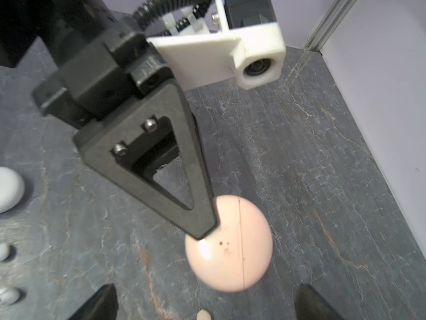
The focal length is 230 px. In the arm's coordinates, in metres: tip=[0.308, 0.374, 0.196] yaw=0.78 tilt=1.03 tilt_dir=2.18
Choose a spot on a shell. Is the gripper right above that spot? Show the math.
Shell: pixel (240, 240)
Going straight down, the gripper lands at: (158, 309)
Error right in the picture ~ 0.024 m
Error up in the picture ~ 0.028 m
Picture right, in the arm's axes = (cos(yaw), sin(yaw)) = (cos(0.78), sin(0.78)) = (0.711, 0.703)
Picture up, in the arm's axes = (-sin(yaw), cos(yaw)) = (-0.703, 0.711)
Move = error right * picture right + error up * picture up = 0.024 * (0.711, 0.703) + 0.028 * (-0.703, 0.711) = (-0.003, 0.037) m
Target = tip + move = (0.308, 0.374) + (-0.003, 0.037) = (0.305, 0.411) m
Distance to move = sqrt((-0.003)**2 + 0.037**2) = 0.037 m
Lined up (within 0.02 m)? 0.037 >= 0.02, so no
